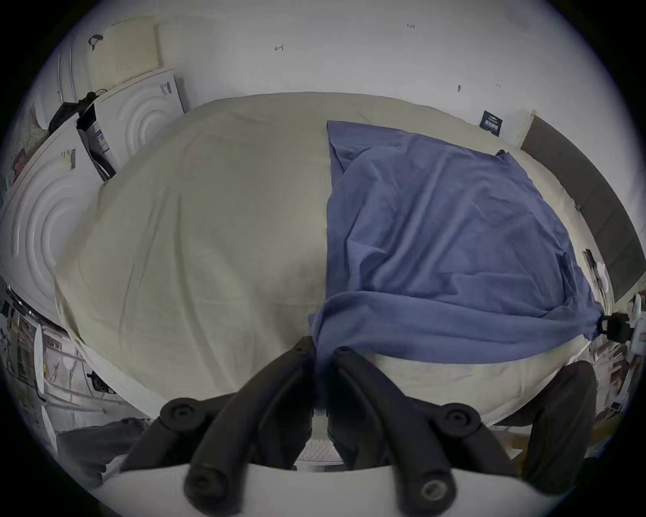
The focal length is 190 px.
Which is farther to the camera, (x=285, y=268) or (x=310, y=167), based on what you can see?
(x=310, y=167)

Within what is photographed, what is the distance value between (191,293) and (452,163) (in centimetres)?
43.6

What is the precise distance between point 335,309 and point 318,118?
44.0 centimetres

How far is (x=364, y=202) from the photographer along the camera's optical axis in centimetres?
21.0

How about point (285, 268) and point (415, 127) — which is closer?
point (285, 268)

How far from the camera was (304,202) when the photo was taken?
210 millimetres

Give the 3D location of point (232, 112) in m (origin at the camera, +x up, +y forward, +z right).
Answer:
(0.494, 0.471, -0.306)

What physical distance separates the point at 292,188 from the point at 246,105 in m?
0.642

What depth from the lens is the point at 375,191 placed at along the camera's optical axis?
21.3 centimetres

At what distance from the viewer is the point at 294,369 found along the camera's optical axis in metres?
0.079

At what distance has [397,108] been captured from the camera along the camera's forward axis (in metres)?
0.542

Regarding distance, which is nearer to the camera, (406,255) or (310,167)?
(406,255)

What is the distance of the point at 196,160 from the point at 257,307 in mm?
329

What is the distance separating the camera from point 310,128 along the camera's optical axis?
336 millimetres

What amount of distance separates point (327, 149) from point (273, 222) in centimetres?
17.3

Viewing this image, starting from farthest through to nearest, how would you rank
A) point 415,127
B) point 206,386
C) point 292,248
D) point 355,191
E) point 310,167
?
1. point 415,127
2. point 310,167
3. point 355,191
4. point 292,248
5. point 206,386

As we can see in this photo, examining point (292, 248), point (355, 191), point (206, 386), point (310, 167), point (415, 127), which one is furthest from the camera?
point (415, 127)

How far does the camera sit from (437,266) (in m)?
0.182

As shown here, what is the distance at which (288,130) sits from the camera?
331 mm

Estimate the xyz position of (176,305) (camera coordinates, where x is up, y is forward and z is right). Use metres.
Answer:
(-0.044, 0.145, -0.141)

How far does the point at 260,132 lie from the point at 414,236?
0.362 m

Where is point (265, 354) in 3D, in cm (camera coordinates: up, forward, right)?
(-7.3, 13.0, -4.4)

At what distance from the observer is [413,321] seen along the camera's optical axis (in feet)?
0.496
